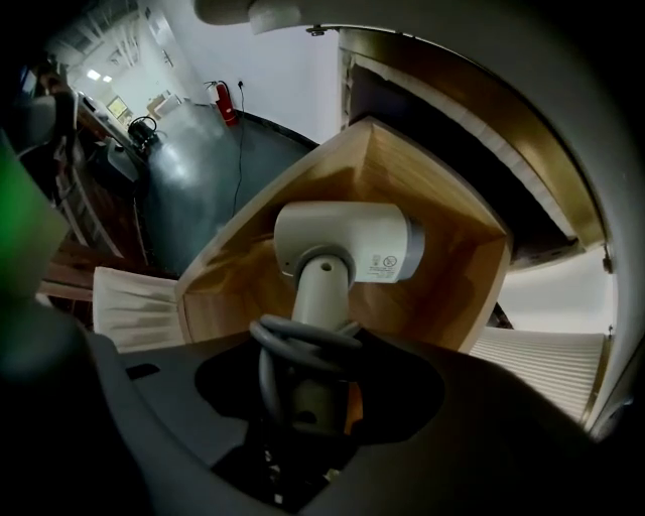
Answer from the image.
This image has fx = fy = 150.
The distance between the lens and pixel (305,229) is 12.2 cm.
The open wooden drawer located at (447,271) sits 18.4 cm from the camera.
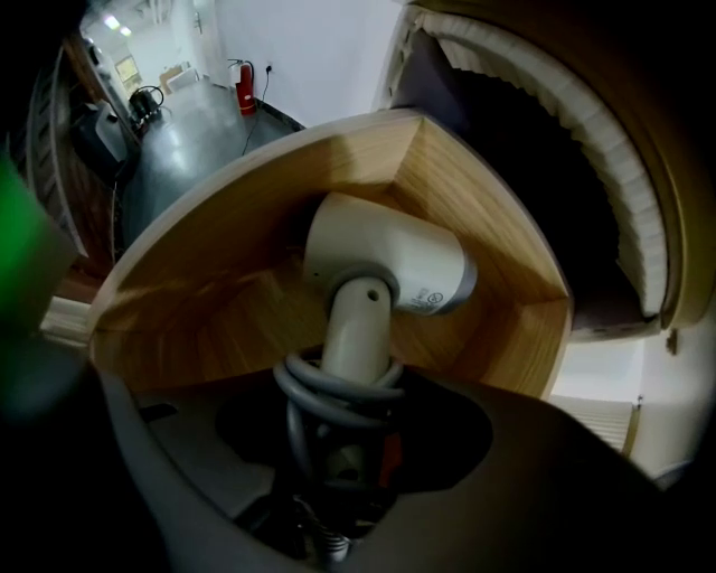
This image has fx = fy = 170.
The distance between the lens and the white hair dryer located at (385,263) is 10.9 cm.
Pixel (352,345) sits 9.1 cm from the camera.
